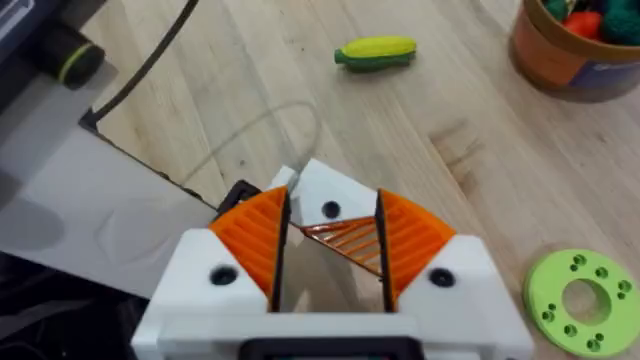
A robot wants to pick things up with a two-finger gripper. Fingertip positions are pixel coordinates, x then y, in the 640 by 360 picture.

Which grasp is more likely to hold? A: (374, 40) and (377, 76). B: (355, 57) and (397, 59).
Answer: A

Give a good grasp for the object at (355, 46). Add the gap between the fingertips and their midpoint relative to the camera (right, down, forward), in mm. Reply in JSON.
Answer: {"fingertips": [[378, 32], [382, 84]], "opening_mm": 71, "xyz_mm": [66, -138, 430]}

